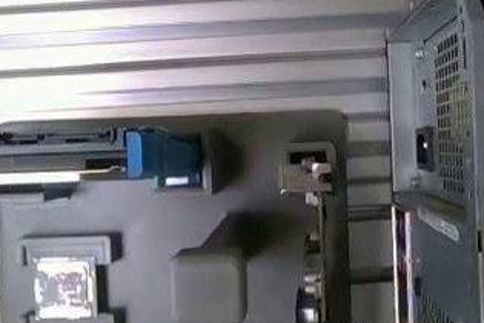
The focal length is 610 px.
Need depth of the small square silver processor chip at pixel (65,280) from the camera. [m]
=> 0.360
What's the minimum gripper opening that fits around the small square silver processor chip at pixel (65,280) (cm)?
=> 3.7
